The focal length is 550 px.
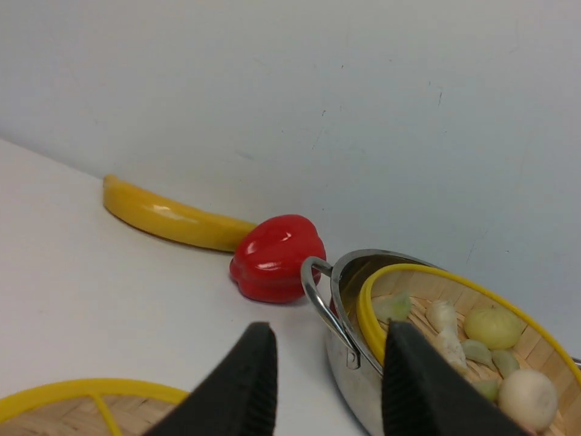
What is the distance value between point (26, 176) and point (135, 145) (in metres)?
0.10

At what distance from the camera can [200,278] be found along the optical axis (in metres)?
0.49

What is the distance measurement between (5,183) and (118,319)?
17.2 centimetres

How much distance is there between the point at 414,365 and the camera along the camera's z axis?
0.304ft

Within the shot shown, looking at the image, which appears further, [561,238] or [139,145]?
[561,238]

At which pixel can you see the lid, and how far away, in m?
(64, 399), 0.305 m

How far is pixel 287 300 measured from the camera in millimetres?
503

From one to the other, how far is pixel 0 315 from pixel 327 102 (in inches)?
13.06

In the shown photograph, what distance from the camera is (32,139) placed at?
54.8 centimetres

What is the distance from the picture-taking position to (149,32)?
1.651 ft

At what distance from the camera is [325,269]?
1.487 ft

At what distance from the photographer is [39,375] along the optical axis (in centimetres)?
32.8

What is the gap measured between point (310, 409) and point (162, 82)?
0.33 m

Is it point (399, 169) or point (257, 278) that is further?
point (399, 169)

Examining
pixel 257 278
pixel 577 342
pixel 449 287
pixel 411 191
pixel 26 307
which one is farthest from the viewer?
pixel 577 342

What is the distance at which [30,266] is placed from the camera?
40.3 centimetres

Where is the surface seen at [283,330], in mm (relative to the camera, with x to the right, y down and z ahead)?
(-6, 98, 479)

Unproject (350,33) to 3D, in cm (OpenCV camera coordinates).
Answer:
(5.5, -17.0, 50.3)
